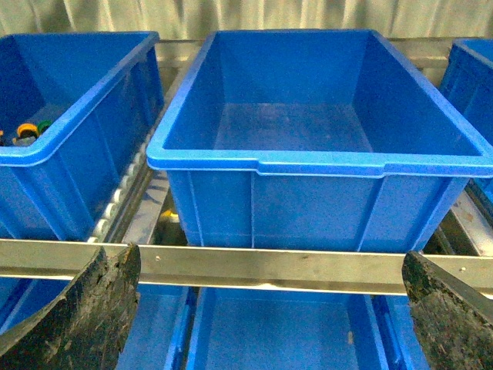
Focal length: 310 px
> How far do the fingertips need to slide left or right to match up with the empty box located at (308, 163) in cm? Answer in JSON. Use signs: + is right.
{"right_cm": 5.1}
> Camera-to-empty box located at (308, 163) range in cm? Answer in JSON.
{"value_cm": 29.3}
